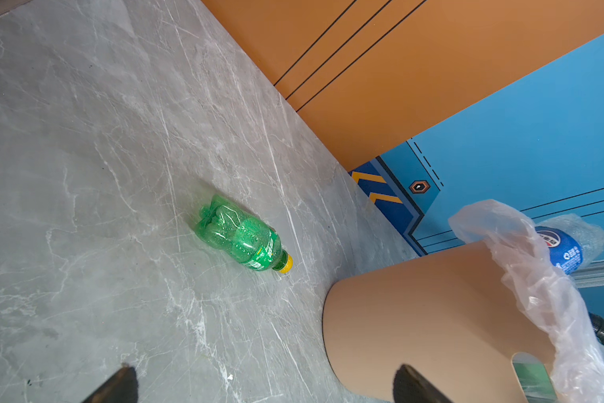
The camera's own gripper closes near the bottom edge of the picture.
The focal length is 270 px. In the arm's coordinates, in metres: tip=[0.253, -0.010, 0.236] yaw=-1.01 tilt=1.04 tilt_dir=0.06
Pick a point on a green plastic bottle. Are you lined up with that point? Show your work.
Green plastic bottle: pixel (245, 236)
Going straight down, the gripper lands at: (109, 361)
Error right in the picture ≈ 0.113 m
Error up in the picture ≈ 0.131 m
Picture right, in the arm's axes = (cos(yaw), sin(yaw)) = (cos(-1.01), sin(-1.01)) = (0.532, -0.847)
Picture up, in the arm's axes = (-sin(yaw), cos(yaw)) = (0.847, 0.532)
Move = error right × picture right + error up × picture up = 0.113 × (0.532, -0.847) + 0.131 × (0.847, 0.532) = (0.171, -0.026) m
Target = tip + move = (0.253, -0.010) + (0.171, -0.026) = (0.424, -0.036) m
Length of the move = √(0.171² + (-0.026)²) = 0.173 m
Lined up (within 0.02 m)? 0.173 ≥ 0.02, so no
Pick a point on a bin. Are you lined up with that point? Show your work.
Bin: pixel (431, 321)
Going straight down, the gripper lands at: (109, 361)
Error right in the picture ≈ 0.283 m
Error up in the picture ≈ 0.036 m
Picture right, in the arm's axes = (cos(yaw), sin(yaw)) = (cos(-1.01), sin(-1.01)) = (0.532, -0.847)
Picture up, in the arm's axes = (-sin(yaw), cos(yaw)) = (0.847, 0.532)
Move = error right × picture right + error up × picture up = 0.283 × (0.532, -0.847) + 0.036 × (0.847, 0.532) = (0.181, -0.221) m
Target = tip + move = (0.253, -0.010) + (0.181, -0.221) = (0.434, -0.231) m
Length of the move = √(0.181² + (-0.221)²) = 0.286 m
Lined up (within 0.02 m)? 0.286 ≥ 0.02, so no
